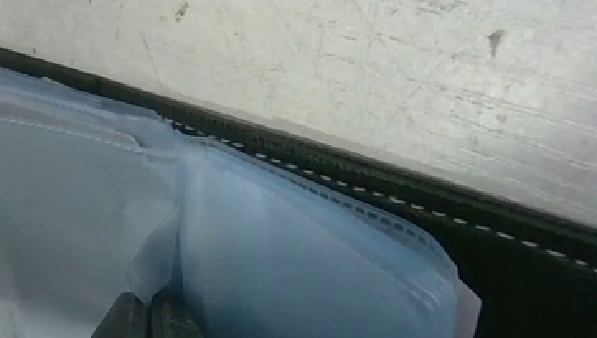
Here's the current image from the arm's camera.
Find the distance between the single sleeve leaf at x=150, y=258 and the card holder at x=545, y=267. (Unit: cm) About 7.2 cm.
Guess how far the spot at pixel x=269, y=129 is from the lens. (Unit: cm) About 11.7 cm.
Quick check: how far is the spot at pixel x=200, y=27 from the spot at pixel x=269, y=129, in cm? About 2.1 cm.
How far does the camera sit from the card holder at x=545, y=267, in cm? About 9.2 cm.
Give me the depth of the single sleeve leaf at x=150, y=258. (Unit: cm) About 13.5 cm.
Need depth of the spot at pixel x=536, y=117 from the camera. (Unit: cm) About 9.0 cm.
Could you check if the spot at pixel x=282, y=25 is closer to the camera than 20 cm? Yep.
Would you say the spot at pixel x=563, y=185 is behind the spot at pixel x=200, y=27, depth-wise, from the camera's view? Nope.
